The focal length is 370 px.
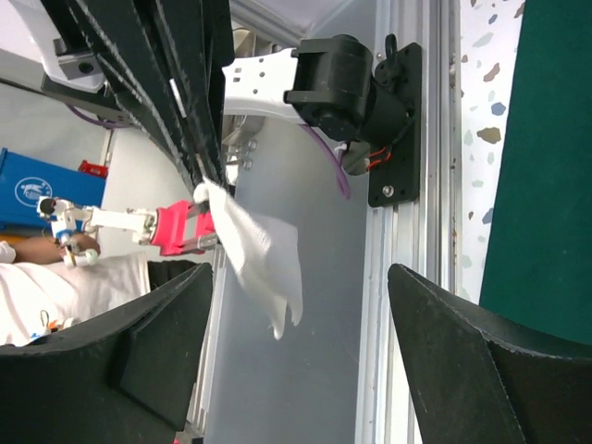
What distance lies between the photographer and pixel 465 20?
15.57 inches

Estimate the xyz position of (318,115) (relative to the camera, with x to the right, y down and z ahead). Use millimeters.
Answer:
(15, -110, 354)

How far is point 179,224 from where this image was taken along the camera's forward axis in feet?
3.347

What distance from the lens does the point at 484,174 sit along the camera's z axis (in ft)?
1.124

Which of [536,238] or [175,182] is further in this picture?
[175,182]

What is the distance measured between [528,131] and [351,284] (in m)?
0.253

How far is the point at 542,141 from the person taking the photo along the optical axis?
302 millimetres

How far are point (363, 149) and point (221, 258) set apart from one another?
462 mm

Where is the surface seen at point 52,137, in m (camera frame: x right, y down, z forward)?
(-1.495, -0.539, 2.141)

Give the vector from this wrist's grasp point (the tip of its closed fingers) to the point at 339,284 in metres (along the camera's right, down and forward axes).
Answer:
(0.049, 0.056, 0.327)

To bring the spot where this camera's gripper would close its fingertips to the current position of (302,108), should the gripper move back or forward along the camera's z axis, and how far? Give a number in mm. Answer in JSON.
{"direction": "forward", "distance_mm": 204}

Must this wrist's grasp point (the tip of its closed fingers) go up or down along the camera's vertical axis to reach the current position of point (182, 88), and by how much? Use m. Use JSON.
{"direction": "up", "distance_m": 0.065}

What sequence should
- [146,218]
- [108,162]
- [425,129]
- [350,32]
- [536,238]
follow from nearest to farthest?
[536,238], [425,129], [350,32], [146,218], [108,162]

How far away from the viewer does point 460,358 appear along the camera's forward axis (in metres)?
0.082

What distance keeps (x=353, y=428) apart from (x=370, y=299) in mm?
147

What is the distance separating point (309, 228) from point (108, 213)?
2.286 feet

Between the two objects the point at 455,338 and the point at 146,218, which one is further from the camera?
the point at 146,218

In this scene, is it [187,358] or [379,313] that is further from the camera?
[379,313]

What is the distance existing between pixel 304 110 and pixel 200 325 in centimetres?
27.2

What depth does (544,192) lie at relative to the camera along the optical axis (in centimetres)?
29.3

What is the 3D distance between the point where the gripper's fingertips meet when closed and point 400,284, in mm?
41

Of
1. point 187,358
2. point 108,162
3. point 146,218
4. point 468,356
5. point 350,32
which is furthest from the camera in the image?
point 108,162

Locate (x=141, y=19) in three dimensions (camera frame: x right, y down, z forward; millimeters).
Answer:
(-52, -67, 116)

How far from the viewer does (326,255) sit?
51.3 cm

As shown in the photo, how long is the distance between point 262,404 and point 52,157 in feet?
7.209

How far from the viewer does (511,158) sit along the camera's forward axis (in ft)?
1.051

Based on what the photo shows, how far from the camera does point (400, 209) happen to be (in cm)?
41.8
